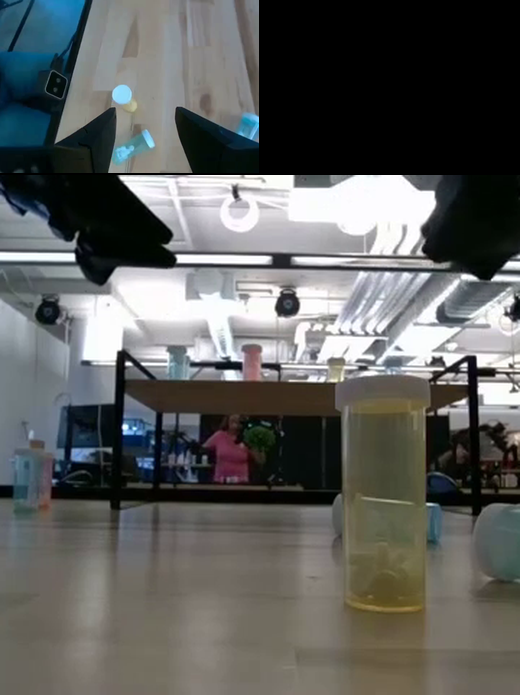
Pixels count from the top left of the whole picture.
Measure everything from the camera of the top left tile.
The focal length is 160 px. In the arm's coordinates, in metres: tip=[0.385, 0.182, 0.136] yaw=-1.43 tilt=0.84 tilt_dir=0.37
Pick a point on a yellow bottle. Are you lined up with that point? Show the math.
Yellow bottle: pixel (123, 97)
Where the gripper would land if lowered straight down: (163, 138)
Error right in the picture: about -0.044 m
Error up in the picture: about 0.047 m
Picture right, in the arm's axes = (cos(yaw), sin(yaw)) = (cos(-1.43), sin(-1.43)) = (0.140, -0.990)
Picture up, in the arm's axes = (-sin(yaw), cos(yaw)) = (0.990, 0.140)
Move = error right * picture right + error up * picture up = -0.044 * (0.140, -0.990) + 0.047 * (0.990, 0.140) = (0.040, 0.050) m
New position = tip + move = (0.385, 0.182) + (0.040, 0.050) = (0.425, 0.232) m
Length of the move = sqrt(0.040^2 + 0.050^2) = 0.064 m
Lined up (within 0.02 m)? 0.064 >= 0.02, so no
